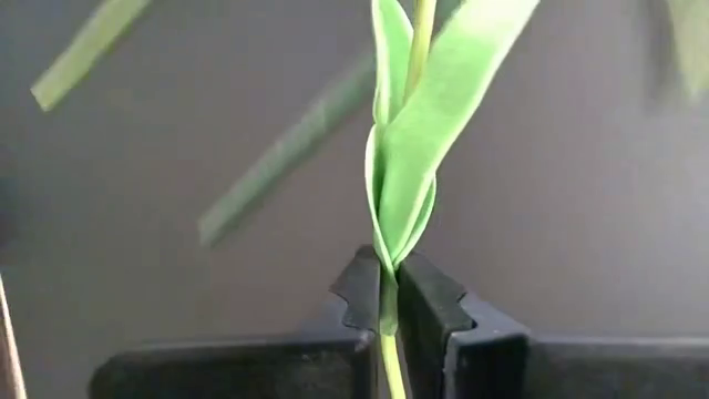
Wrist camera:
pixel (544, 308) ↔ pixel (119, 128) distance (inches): 11
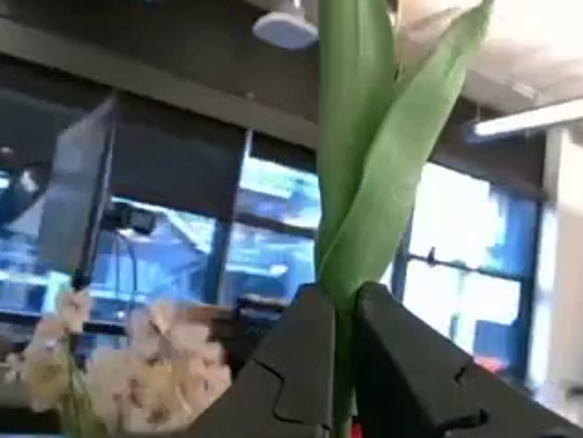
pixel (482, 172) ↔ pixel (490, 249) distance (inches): 24
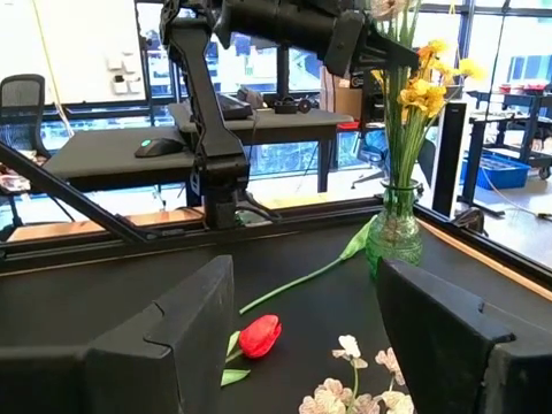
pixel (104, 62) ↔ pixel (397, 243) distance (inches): 114
